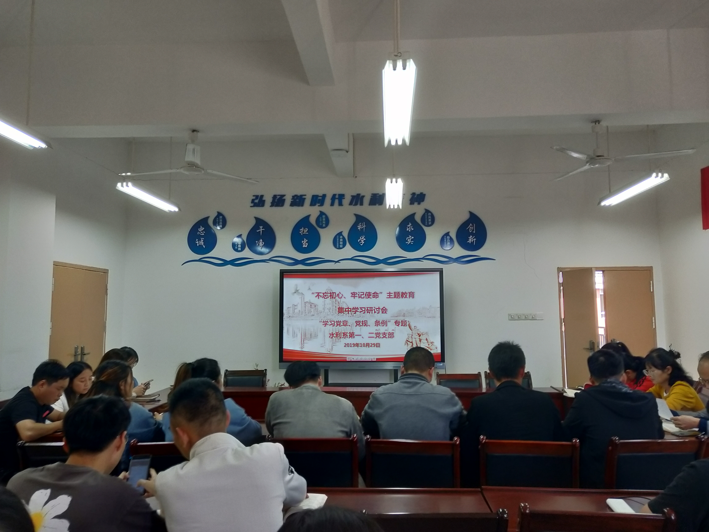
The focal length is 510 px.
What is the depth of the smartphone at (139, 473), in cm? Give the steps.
Edges: (145, 454), (140, 493)
Actual size across the view ≈ 15.2 cm
Size in pixels = sqrt((145 - 140)^2 + (493 - 454)^2) = 39 px
Depth = focal length * actual size / size in pixels = 510 * 15.2 / 39 = 198.8 cm
